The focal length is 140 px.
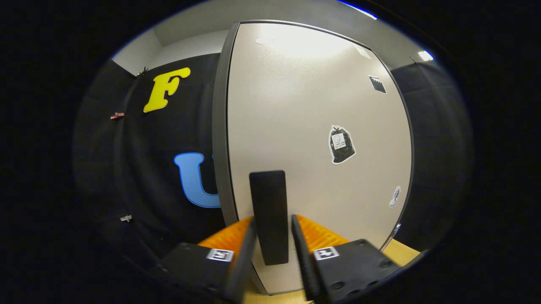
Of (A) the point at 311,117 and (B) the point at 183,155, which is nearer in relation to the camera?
(A) the point at 311,117

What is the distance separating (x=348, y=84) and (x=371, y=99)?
0.181 ft

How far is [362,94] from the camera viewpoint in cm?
17.8

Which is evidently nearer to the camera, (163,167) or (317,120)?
(317,120)

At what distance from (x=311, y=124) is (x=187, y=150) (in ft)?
1.935

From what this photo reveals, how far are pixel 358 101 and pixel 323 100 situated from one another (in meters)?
0.071

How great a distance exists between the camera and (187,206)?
0.528 metres

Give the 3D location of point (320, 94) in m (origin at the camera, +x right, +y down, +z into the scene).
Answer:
(0.066, -0.101, 0.166)

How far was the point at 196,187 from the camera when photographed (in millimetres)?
546

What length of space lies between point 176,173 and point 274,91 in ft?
1.999

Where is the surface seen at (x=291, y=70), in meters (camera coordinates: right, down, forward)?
(0.027, -0.144, 0.161)

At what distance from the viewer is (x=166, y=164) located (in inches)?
20.39

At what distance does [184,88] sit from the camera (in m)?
0.551

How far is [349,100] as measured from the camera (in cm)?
17.3

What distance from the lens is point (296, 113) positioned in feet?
0.528

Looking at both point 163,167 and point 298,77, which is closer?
point 298,77

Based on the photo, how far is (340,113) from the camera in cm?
17.0

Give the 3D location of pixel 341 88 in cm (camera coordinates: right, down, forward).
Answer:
(10.7, -12.5, 17.2)

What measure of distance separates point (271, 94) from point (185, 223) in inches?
28.96

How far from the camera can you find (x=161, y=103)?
51.2 cm

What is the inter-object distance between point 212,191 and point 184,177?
0.154 meters
